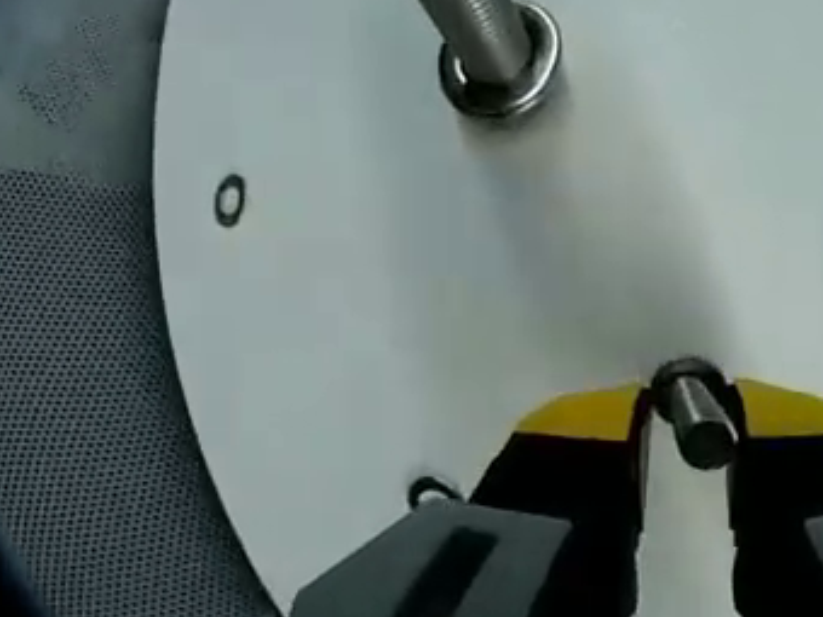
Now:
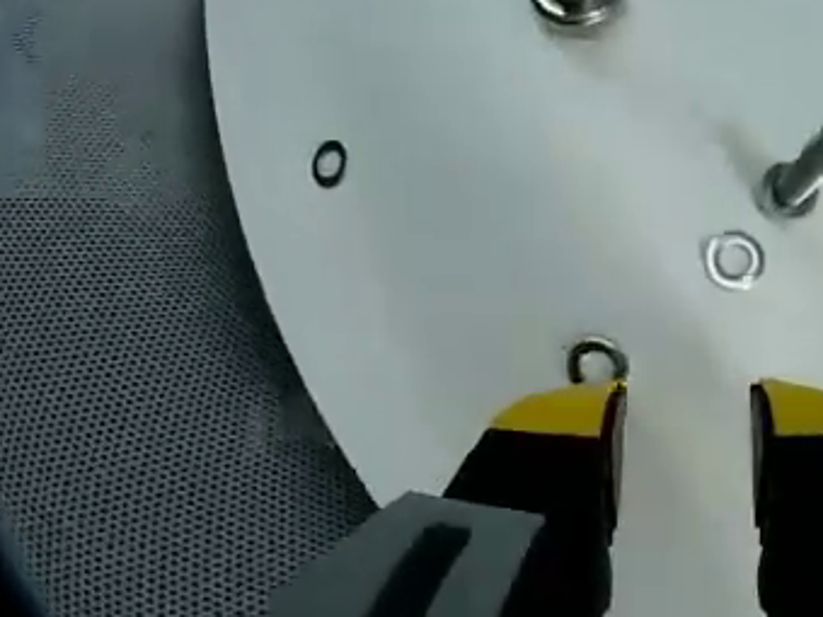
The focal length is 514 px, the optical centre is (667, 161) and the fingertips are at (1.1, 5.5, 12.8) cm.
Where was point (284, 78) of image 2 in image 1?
[215, 87]
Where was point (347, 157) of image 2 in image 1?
[246, 198]
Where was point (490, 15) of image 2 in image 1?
[412, 72]
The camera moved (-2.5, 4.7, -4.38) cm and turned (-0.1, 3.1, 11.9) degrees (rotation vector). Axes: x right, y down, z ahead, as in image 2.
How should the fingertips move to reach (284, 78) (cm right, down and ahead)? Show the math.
In image 1: (215, 87)
Lens distortion: too large to triangulate
Depth: about 18.4 cm
Right of the camera: about -17.5 cm
Down from the camera: about -3.8 cm
Offset = (right, down, depth) - fingertips = (-17.5, -3.8, 18.4) - (1.1, 5.5, 12.8) = (-18.6, -9.3, 5.6) cm
If I closed now, would that point be between the fingertips? no
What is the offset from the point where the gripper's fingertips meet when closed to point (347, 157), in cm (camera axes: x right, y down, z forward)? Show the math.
In image 1: (246, 198)
Lens distortion: too large to triangulate
Depth: about 17.3 cm
Right of the camera: about -12.5 cm
Down from the camera: about -0.2 cm
Offset = (right, down, depth) - fingertips = (-12.5, -0.2, 17.3) - (1.1, 5.5, 12.8) = (-13.6, -5.7, 4.5) cm
If I closed now, would that point be between the fingertips? no
